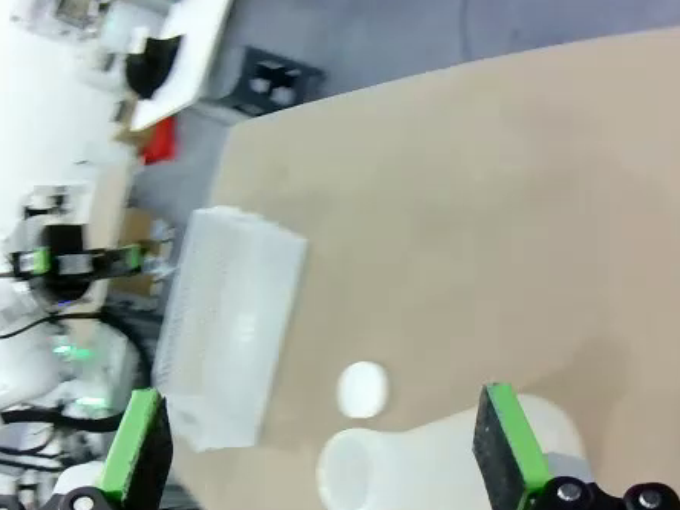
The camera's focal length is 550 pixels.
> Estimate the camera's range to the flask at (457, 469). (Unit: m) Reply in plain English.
The flask at (457, 469) lies at roughly 0.275 metres from the camera.
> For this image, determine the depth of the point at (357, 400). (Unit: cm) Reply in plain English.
Measured from the camera, the point at (357, 400) is 51.8 centimetres away.
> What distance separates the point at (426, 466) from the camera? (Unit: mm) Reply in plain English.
The distance between the lens and the point at (426, 466) is 265 millimetres.
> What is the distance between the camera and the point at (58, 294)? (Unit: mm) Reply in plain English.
Seen from the camera, the point at (58, 294) lies at a depth of 565 millimetres.
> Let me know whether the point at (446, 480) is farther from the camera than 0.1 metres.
Yes.
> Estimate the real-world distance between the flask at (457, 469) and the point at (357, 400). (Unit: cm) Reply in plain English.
The flask at (457, 469) and the point at (357, 400) are 24.9 centimetres apart.
